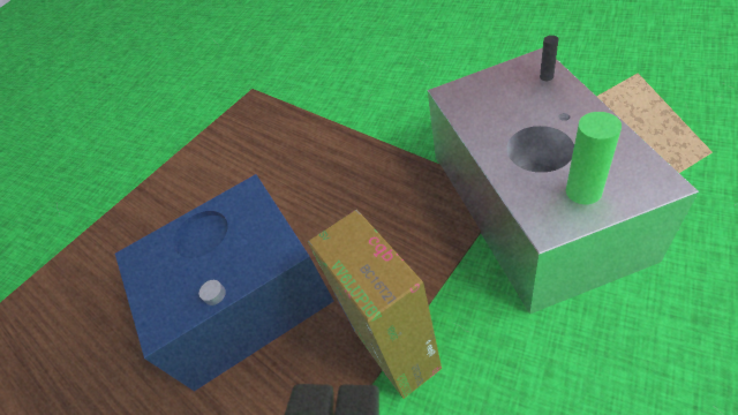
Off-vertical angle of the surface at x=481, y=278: 90 degrees
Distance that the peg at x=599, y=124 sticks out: 5 centimetres
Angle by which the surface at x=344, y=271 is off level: 0 degrees
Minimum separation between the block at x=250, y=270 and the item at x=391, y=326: 3 centimetres
